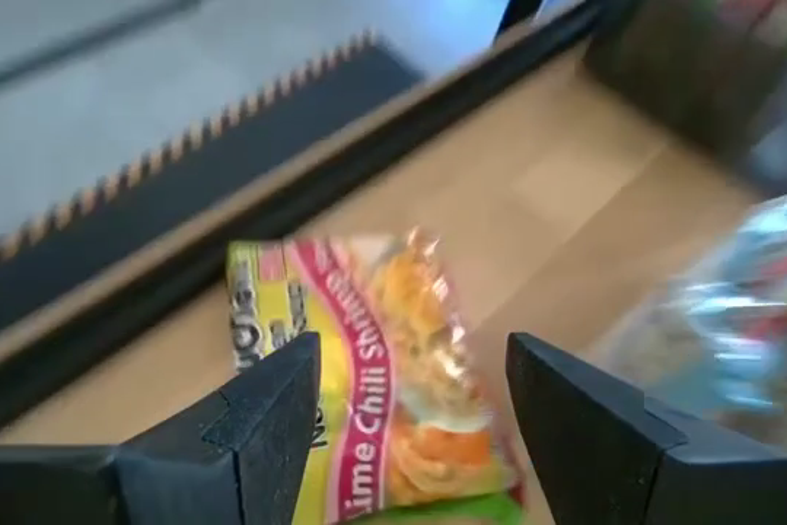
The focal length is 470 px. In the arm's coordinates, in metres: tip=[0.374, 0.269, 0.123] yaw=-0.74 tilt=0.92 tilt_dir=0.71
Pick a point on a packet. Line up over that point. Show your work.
Packet: pixel (408, 449)
Where the gripper would land: (361, 432)
Offset right in the image ≈ 0.017 m
Offset up in the image ≈ -0.006 m
Image right, in the arm's axes = (cos(yaw), sin(yaw)) = (cos(-0.74), sin(-0.74)) = (0.738, -0.674)
Image up, in the arm's axes = (-sin(yaw), cos(yaw)) = (0.674, 0.738)
Move = offset right · image right + offset up · image up = 0.017 · (0.738, -0.674) + (-0.006) · (0.674, 0.738) = (0.009, -0.016) m
New position = tip + move = (0.374, 0.269) + (0.009, -0.016) = (0.383, 0.253) m
Distance to move = √(0.009² + (-0.016)²) = 0.018 m
Lined up already (within 0.02 m)? 0.018 < 0.02, so yes
